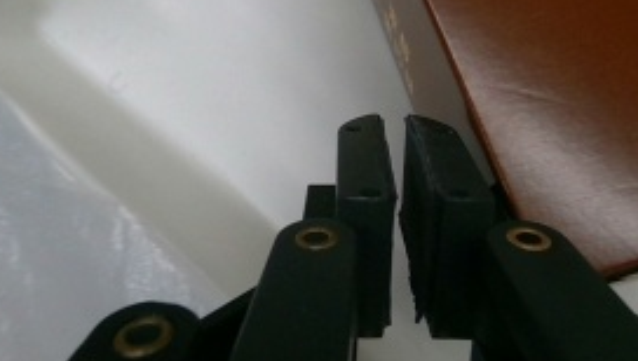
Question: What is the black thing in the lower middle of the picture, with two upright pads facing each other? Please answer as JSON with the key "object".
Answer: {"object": "robot gripper"}

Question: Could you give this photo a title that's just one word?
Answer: Pinch

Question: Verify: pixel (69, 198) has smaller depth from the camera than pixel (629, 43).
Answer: no

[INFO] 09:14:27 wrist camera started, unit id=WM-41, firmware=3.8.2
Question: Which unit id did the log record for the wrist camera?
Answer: WM-41

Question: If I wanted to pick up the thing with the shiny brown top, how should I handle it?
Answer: Gently, without scratching its shiny top

